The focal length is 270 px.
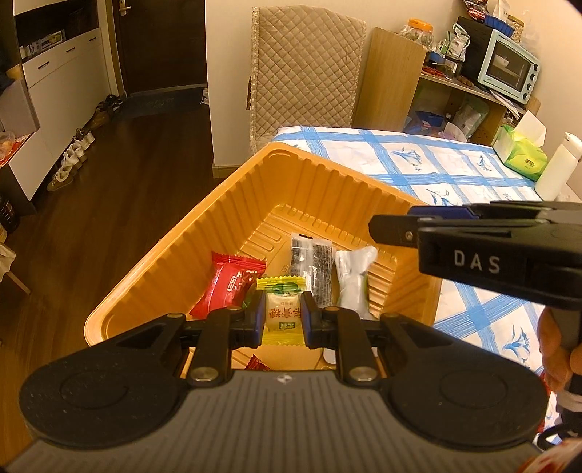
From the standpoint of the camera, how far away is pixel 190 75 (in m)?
2.31

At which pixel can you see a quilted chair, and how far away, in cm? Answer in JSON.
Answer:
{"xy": [305, 73], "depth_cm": 90.6}

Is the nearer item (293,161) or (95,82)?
(293,161)

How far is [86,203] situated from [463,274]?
1.77 m

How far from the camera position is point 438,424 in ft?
0.12

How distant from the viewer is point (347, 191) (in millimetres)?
282

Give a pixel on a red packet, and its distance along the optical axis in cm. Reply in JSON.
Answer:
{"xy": [228, 284], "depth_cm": 21.7}

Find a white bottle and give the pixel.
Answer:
(556, 167)

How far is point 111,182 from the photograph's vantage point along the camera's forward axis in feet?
4.74

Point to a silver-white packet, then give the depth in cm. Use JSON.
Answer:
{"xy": [351, 280], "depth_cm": 24.3}

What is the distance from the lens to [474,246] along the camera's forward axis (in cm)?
8.4

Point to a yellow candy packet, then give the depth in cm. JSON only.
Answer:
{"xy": [282, 309], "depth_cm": 14.4}

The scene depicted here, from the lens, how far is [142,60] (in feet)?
6.85

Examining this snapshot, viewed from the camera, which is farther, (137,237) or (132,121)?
(132,121)

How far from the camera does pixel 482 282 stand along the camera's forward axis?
83 millimetres

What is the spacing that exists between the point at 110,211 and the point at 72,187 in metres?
0.48

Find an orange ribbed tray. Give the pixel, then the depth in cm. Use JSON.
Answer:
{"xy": [320, 189], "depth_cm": 29.5}

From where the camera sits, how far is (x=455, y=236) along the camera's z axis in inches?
3.62

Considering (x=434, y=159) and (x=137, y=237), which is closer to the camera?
(x=434, y=159)

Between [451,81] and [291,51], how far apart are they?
2.089 ft

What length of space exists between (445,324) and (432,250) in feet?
0.63

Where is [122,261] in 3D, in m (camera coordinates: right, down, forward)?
(-0.762, 0.148, 1.103)

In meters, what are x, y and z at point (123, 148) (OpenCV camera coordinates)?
(-1.193, -0.608, 1.695)
